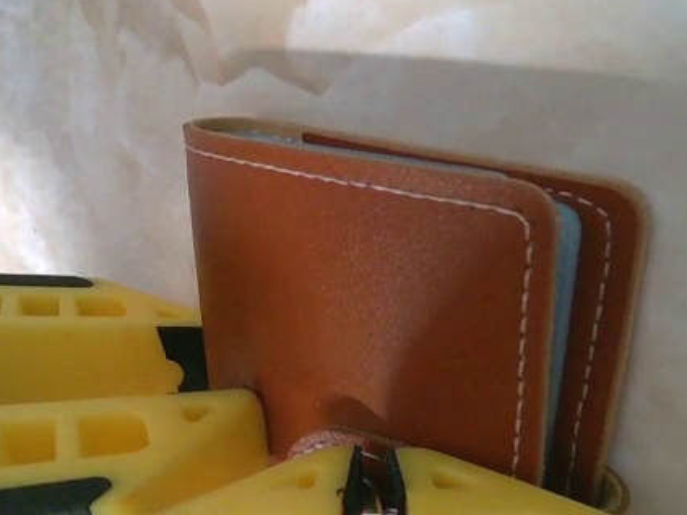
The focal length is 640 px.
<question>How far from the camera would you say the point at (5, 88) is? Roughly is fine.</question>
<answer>19 cm</answer>
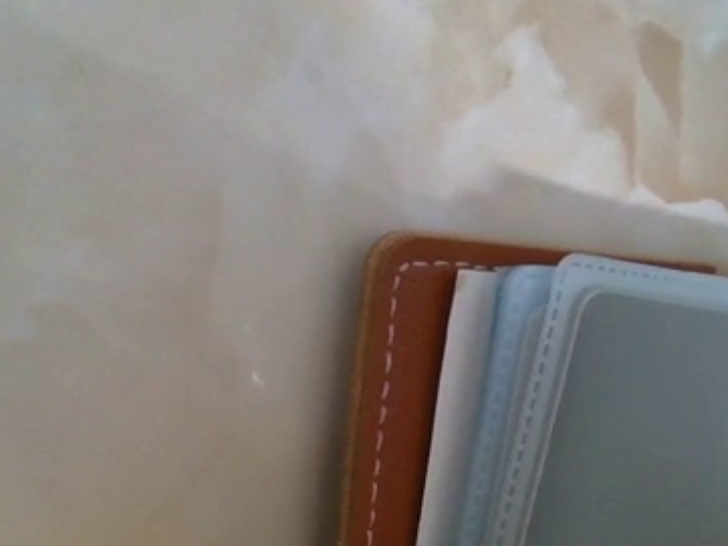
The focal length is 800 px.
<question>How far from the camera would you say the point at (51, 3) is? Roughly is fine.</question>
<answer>7 cm</answer>
